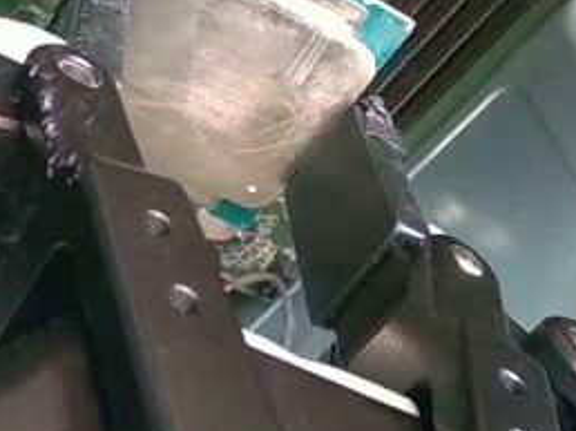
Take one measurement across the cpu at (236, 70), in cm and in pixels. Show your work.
Actual size: about 3.9 cm
Endpoints: (128, 7), (324, 122)
Apparent size = sqrt((324 - 128)^2 + (122 - 7)^2) = 227 px
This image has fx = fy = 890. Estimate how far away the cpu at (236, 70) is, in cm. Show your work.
Distance from the camera = focal length * actual size / apparent size = 890 * 3.9 / 227 = 15.3 cm
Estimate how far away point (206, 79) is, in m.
0.145
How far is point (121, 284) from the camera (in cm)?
7.7
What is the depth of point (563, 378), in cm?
10.7
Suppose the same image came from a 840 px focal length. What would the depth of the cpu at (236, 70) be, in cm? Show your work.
Distance from the camera = focal length * actual size / apparent size = 840 * 3.9 / 227 = 14.4 cm
